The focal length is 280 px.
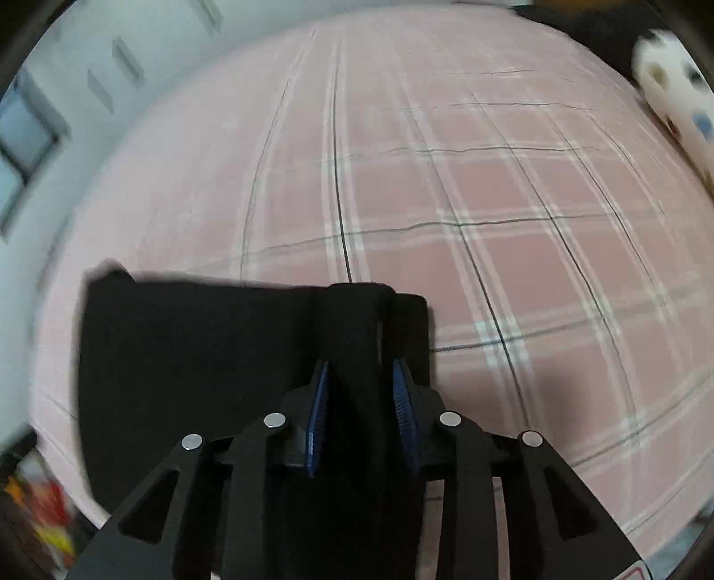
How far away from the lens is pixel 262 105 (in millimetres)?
359

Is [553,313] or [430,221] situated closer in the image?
[553,313]

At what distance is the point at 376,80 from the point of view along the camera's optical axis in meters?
0.310

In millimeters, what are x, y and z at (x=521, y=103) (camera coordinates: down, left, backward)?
(-246, -205, -234)

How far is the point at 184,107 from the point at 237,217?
0.712 meters

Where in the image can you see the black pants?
(188, 357)

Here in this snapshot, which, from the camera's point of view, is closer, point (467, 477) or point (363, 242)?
point (467, 477)

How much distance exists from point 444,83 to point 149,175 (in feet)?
1.821

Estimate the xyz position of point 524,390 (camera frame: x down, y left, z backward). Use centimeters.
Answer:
(5.4, -9.9, -13.6)

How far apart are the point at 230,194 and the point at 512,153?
29.7 centimetres

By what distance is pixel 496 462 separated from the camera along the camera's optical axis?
6.5cm

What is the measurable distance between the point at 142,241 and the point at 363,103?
35.3cm

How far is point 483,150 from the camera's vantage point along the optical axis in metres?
0.213

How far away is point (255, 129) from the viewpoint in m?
0.323

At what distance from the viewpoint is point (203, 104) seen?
49.2 cm

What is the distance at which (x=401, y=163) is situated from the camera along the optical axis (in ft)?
0.739

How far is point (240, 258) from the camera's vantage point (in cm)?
22.7
